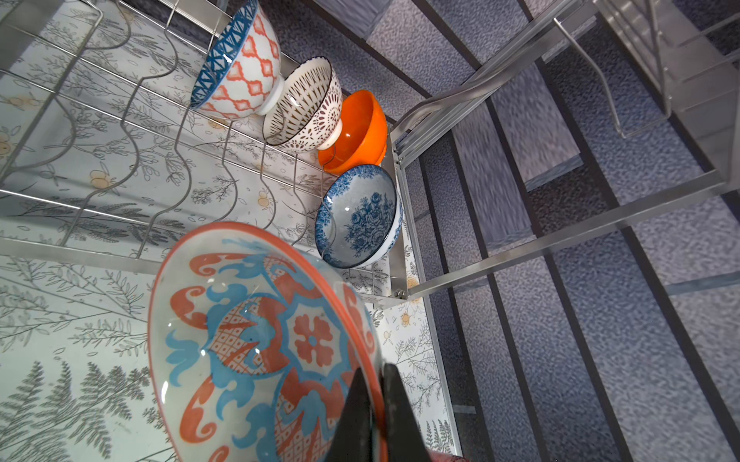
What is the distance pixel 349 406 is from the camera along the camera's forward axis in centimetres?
7.3

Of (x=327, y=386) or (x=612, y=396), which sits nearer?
(x=327, y=386)

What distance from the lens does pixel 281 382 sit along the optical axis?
0.133 metres

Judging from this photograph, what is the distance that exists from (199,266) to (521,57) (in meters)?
0.357

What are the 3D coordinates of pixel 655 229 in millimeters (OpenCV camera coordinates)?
(338, -4, 310)

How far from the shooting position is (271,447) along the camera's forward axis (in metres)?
0.121

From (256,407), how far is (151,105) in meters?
0.315

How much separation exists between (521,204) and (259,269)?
0.432 metres

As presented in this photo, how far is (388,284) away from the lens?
412 millimetres

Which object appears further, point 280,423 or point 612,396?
point 612,396

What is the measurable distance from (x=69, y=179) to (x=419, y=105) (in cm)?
39.9

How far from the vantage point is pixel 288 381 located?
13.3cm

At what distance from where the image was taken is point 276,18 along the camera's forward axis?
36.6 cm

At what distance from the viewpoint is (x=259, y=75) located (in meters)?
0.241

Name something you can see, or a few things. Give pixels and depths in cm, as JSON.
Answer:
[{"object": "blue-white floral bowl", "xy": [360, 215], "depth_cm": 34.5}, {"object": "white patterned bowl", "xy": [303, 108], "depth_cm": 35.2}, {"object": "blue triangle-rimmed bowl", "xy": [241, 64], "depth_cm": 22.8}, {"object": "orange bowl", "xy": [355, 133], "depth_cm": 37.5}, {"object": "red-and-blue medallion bowl", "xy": [257, 343], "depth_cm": 13.8}]

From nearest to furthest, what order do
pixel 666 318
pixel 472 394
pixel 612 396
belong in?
pixel 666 318 < pixel 612 396 < pixel 472 394

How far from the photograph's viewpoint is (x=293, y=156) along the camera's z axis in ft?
1.241

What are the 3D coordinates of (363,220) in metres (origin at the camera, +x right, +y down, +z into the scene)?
(-0.013, -0.015, 0.343)
